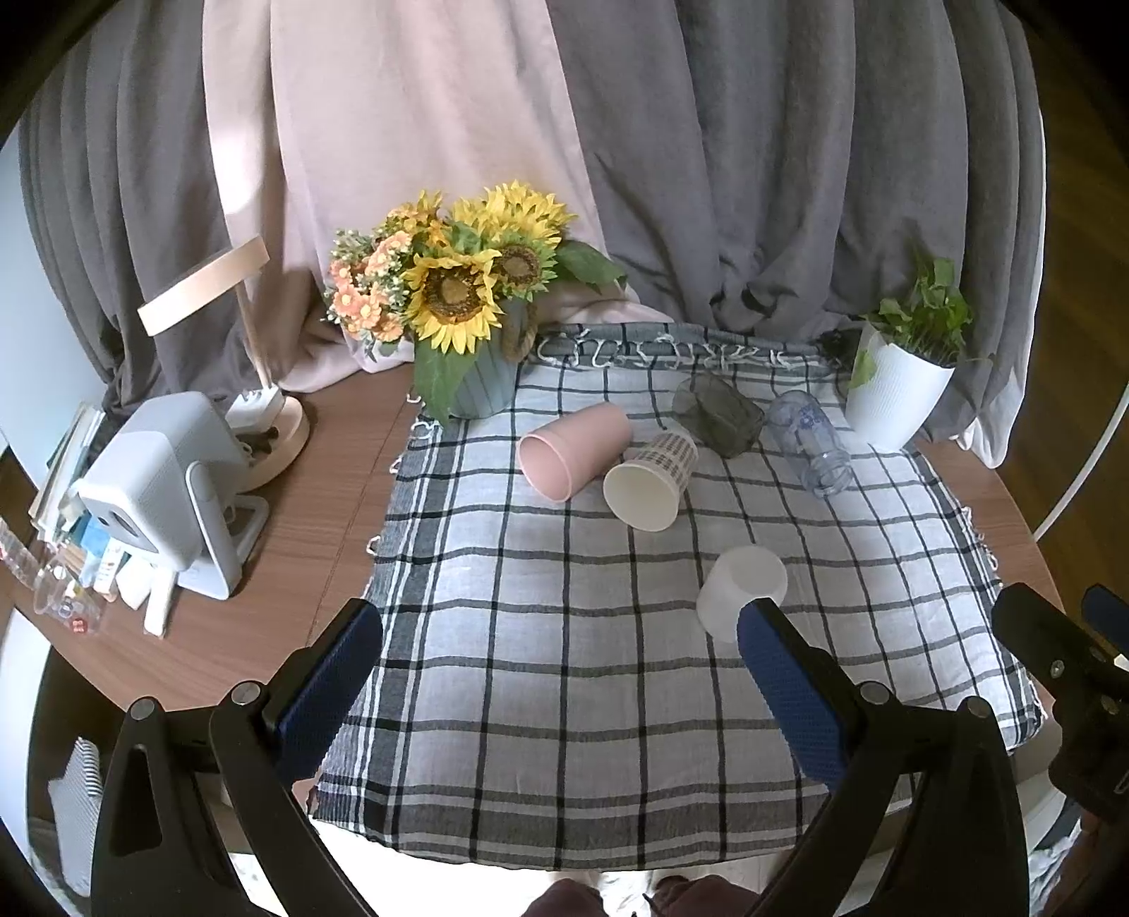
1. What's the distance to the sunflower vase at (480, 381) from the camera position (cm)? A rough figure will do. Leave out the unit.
49
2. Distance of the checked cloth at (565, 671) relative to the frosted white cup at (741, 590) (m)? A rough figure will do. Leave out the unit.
0.15
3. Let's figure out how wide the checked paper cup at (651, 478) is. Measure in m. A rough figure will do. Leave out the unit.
0.07
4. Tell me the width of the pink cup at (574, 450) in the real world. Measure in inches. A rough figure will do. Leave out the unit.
3
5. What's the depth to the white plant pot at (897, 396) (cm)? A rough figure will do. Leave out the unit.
41
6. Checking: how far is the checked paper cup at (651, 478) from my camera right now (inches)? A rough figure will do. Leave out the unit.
15
